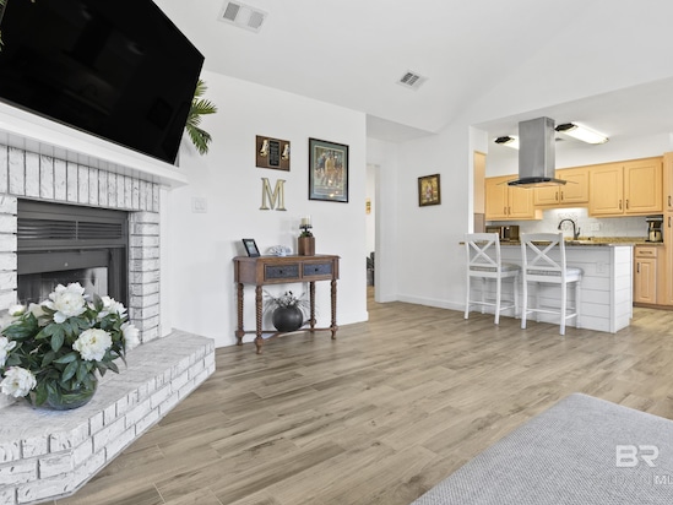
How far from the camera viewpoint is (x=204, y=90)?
3.10 metres

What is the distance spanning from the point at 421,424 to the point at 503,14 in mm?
3820

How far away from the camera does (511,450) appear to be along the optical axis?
884 millimetres

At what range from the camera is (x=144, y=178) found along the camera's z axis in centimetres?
258

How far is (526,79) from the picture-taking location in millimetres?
4679

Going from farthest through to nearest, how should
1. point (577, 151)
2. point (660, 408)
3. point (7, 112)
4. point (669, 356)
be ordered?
1. point (577, 151)
2. point (669, 356)
3. point (660, 408)
4. point (7, 112)

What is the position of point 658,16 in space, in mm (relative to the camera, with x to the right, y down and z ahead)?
(2927, -2149, 3753)

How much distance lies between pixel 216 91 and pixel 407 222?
11.0ft

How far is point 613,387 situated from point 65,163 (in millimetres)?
3358

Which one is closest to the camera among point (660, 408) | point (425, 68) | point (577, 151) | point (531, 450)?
point (531, 450)

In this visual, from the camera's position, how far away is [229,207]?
3536mm

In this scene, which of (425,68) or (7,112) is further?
(425,68)

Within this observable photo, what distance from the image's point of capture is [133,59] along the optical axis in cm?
211

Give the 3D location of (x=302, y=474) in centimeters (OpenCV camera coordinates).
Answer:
(-13, 86, 156)

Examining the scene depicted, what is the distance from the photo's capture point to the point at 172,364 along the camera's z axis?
2.19m

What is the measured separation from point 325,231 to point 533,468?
3.52 meters

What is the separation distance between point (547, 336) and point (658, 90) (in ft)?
8.81

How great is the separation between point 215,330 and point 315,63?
8.46ft

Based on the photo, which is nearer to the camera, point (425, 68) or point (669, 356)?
point (669, 356)

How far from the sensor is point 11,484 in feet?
4.44

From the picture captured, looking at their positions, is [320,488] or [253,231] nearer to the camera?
[320,488]

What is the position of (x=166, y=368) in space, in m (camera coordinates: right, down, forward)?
(-0.91, 0.62, 2.13)

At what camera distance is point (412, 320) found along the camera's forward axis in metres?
4.63
